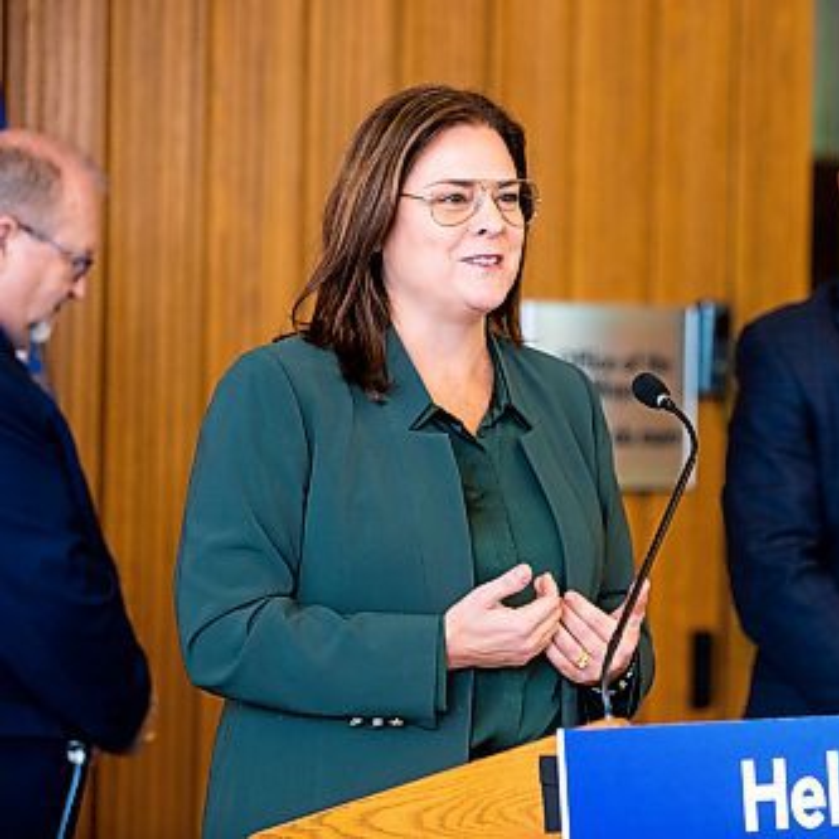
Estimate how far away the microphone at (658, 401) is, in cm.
433.2
